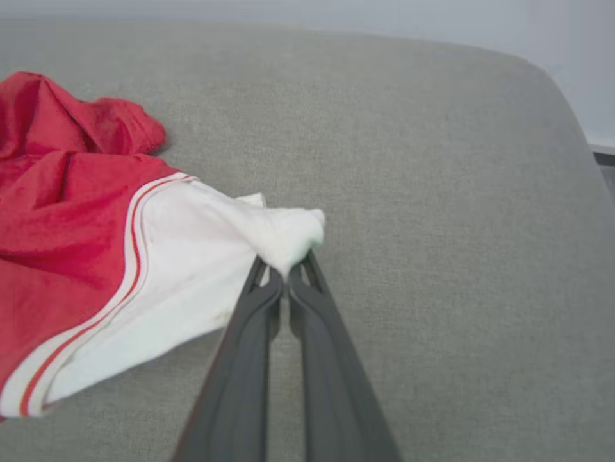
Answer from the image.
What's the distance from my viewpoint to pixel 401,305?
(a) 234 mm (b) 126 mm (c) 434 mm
a
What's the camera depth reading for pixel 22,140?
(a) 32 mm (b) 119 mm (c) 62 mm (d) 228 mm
d
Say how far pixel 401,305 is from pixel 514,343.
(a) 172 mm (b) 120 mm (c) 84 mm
c
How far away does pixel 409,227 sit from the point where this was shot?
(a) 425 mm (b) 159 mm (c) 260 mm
c
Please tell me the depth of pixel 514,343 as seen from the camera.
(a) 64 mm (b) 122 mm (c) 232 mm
c
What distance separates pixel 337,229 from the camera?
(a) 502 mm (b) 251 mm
b
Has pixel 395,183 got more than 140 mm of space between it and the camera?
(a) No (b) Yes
b
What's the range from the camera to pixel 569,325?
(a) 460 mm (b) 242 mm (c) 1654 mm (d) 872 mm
b
